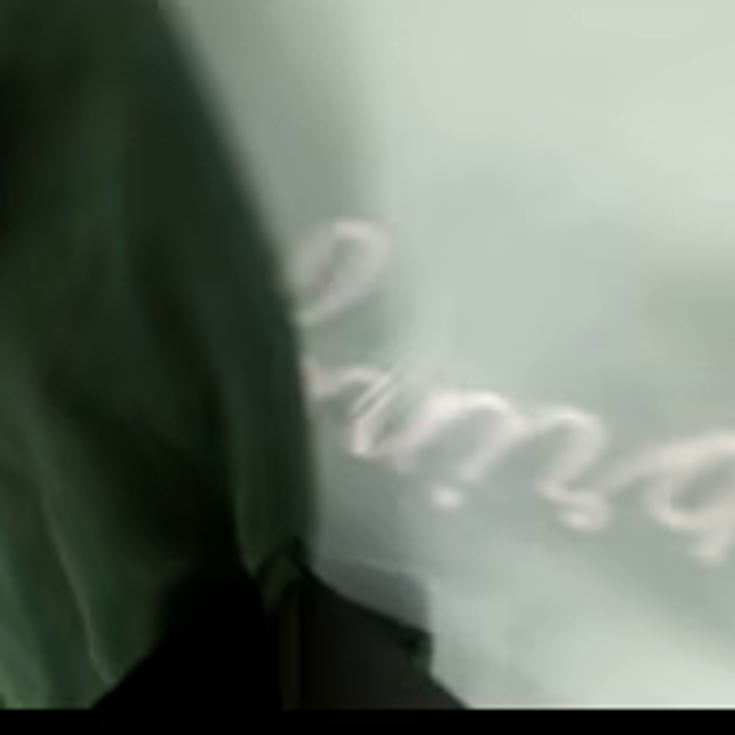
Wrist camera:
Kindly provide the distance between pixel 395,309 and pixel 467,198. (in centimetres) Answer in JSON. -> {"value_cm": 1.9}
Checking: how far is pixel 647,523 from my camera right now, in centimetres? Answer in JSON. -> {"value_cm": 12.9}
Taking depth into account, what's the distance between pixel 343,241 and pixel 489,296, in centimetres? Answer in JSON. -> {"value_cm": 2.0}
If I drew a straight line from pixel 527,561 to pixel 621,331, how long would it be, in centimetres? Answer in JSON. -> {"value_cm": 3.9}
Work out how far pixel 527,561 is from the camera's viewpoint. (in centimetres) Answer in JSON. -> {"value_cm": 14.0}
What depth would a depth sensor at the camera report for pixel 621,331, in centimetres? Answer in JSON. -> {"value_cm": 11.9}
